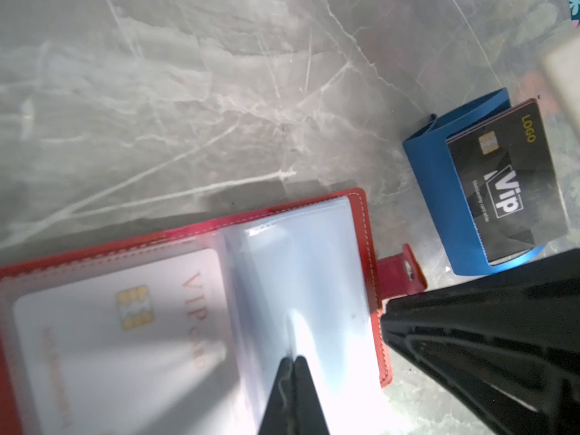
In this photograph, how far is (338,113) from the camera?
0.144m

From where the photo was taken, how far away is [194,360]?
9.6cm

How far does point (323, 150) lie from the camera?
138 millimetres

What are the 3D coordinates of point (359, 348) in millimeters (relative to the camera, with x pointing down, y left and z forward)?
(61, -35, 137)

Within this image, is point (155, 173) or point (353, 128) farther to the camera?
point (353, 128)

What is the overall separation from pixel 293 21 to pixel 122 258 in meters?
0.121

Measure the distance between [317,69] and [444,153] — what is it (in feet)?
0.292

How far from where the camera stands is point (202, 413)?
0.096m

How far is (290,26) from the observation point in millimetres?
130

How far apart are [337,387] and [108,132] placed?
136 mm

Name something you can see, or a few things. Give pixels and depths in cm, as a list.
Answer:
- tabletop [172, 74]: 10.2 cm
- blue tray [437, 180]: 16.8 cm

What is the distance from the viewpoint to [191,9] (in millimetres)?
107

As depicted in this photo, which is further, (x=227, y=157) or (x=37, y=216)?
(x=227, y=157)

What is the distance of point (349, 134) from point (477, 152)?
0.261 ft

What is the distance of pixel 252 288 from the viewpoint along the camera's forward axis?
10.8cm

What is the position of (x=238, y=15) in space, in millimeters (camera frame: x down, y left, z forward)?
(-80, 22, 116)

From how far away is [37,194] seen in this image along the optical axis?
8.3cm

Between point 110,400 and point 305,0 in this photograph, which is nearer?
point 110,400
